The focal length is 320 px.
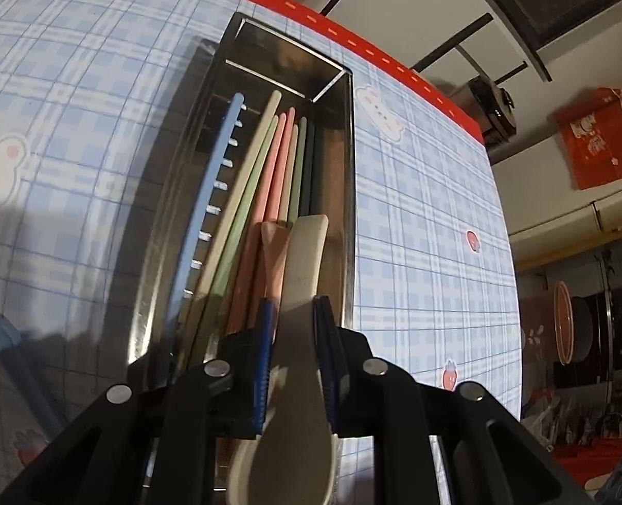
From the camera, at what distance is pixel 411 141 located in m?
0.307

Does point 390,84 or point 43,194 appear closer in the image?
point 43,194

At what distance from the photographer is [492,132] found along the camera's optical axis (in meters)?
0.958

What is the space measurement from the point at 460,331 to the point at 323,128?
0.221 meters

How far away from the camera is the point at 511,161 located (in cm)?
148.6

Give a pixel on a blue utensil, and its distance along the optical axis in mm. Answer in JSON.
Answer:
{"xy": [211, 188], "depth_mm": 163}

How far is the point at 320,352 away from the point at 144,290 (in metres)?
0.065

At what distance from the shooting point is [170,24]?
0.574 ft

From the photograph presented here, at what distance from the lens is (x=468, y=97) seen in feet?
3.130

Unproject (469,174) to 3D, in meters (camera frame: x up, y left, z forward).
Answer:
(0.100, -0.211, 0.375)

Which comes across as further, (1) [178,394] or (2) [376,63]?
(2) [376,63]

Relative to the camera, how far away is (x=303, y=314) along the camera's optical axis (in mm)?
123

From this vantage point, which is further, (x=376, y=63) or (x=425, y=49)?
(x=425, y=49)

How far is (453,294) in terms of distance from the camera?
0.280 m

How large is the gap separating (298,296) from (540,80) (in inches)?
67.08

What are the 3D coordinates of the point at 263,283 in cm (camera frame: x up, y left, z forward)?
(-1.6, 2.4, 16.3)

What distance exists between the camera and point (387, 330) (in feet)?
0.718

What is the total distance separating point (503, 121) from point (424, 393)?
1.184m

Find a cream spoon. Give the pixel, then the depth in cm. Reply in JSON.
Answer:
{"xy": [293, 395], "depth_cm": 10.9}

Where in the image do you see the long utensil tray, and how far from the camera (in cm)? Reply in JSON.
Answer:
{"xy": [347, 168], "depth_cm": 17.7}
